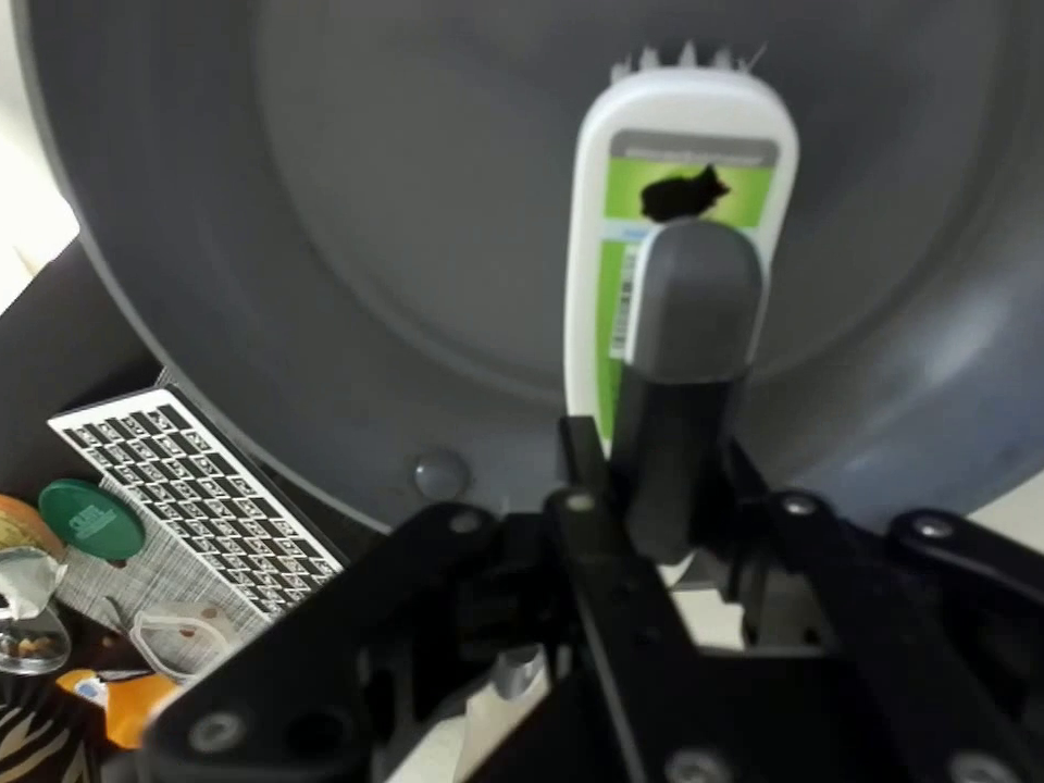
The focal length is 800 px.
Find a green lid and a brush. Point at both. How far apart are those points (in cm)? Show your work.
Green lid: pixel (89, 519), depth ~ 65.9 cm
Brush: pixel (632, 185), depth ~ 15.0 cm
Difference across the image ~ 38.8 cm
Depth difference = 65.9 - 15.0 = 50.9 cm
Straight-line distance = sqrt(difference across the image**2 + depth difference**2) = sqrt(38.8**2 + 50.9**2) = 64.0 cm
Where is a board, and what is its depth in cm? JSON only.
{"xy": [198, 489], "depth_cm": 54.2}
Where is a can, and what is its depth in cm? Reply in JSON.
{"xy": [11, 521], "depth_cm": 65.5}
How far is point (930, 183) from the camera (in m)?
0.170
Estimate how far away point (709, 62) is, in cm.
16.7
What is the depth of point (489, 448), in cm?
21.8
